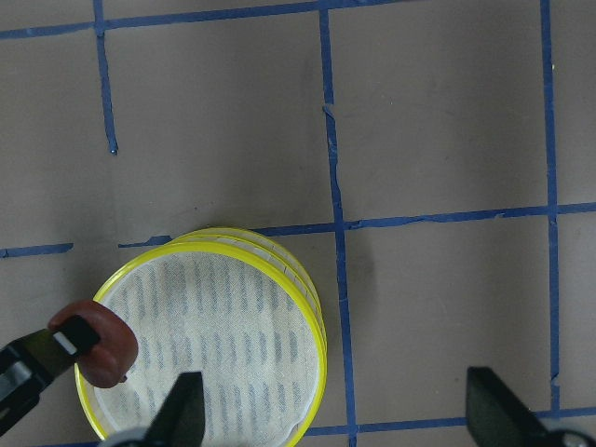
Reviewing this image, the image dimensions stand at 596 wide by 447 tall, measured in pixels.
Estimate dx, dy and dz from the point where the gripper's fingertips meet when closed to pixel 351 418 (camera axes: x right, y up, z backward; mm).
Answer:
(48, -169, -343)

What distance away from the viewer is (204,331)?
41.7cm

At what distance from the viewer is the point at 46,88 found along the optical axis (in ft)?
1.547

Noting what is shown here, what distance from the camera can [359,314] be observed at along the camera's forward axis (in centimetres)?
49.1

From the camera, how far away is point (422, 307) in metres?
0.490

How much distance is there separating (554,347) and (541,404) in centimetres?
6.9

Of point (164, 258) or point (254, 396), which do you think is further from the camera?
point (254, 396)

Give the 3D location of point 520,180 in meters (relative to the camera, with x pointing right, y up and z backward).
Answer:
(0.241, 0.048, -0.475)

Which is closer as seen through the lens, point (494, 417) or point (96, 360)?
point (494, 417)

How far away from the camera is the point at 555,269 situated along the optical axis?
0.484 meters

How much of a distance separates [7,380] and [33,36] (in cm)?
39.3

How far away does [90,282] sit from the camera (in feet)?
1.614

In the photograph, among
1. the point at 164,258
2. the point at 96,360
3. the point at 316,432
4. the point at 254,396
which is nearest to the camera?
the point at 96,360

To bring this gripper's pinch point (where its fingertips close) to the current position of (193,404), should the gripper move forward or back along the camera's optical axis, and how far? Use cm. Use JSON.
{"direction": "back", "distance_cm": 2.8}

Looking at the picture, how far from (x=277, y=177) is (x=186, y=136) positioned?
0.356 feet

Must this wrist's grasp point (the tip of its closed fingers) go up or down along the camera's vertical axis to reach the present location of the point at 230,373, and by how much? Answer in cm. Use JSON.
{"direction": "down", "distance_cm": 8.9}

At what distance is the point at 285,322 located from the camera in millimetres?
407

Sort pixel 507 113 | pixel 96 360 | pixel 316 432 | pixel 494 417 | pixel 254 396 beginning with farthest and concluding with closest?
pixel 316 432, pixel 507 113, pixel 254 396, pixel 96 360, pixel 494 417

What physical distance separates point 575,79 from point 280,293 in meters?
0.389

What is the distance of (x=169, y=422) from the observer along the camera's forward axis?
11.4cm

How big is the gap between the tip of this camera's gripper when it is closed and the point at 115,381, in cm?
22.1

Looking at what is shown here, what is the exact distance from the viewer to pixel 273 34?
18.25 inches

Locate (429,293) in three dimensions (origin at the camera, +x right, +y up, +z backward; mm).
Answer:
(146, -79, -488)

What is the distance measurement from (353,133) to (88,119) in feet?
0.955

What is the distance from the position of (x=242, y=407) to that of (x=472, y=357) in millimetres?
264

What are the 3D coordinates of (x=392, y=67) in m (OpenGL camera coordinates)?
(0.099, 0.168, -0.465)
